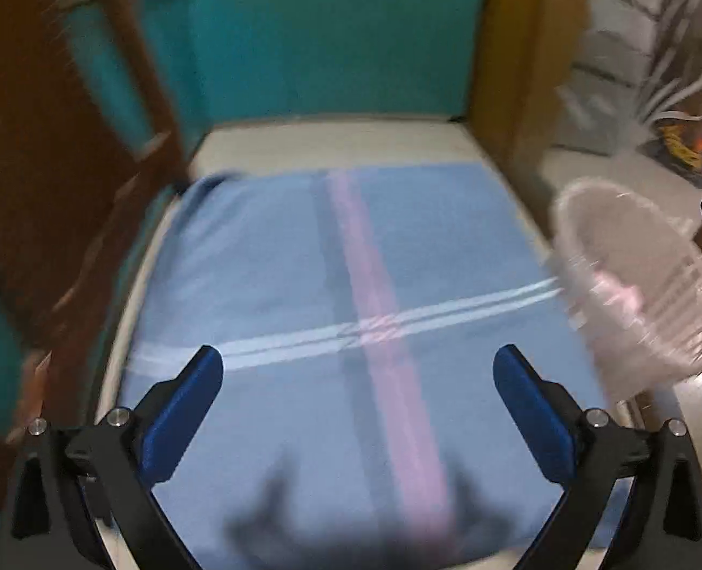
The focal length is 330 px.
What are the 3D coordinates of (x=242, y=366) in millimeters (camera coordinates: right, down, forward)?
(-82, 63, 239)

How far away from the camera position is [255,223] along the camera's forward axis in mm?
341

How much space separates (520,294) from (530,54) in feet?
3.59

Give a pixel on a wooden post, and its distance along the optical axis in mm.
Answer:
(521, 43), 858 mm

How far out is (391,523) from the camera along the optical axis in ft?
0.56

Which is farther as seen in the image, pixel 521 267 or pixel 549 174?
pixel 549 174

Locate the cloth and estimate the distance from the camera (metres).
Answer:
[369, 286], 0.289 metres

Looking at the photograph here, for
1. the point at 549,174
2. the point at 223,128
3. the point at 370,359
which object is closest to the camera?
the point at 370,359

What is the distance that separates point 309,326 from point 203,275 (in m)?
0.12

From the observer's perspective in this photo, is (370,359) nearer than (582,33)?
Yes

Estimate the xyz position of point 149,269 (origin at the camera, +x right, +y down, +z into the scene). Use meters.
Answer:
(-0.196, -0.011, 0.280)

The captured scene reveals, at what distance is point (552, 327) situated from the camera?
254mm

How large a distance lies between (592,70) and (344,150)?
98.3 cm

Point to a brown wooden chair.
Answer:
(19, 177)

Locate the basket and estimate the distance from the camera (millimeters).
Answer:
[639, 286], 357 millimeters

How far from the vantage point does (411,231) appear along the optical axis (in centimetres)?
33.1

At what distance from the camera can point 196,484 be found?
0.587 ft

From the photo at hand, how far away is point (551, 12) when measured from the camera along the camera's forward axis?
64.2cm

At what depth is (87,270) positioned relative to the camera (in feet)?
0.58

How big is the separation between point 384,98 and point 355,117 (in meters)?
0.17

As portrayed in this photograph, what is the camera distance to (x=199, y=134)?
49.80 inches
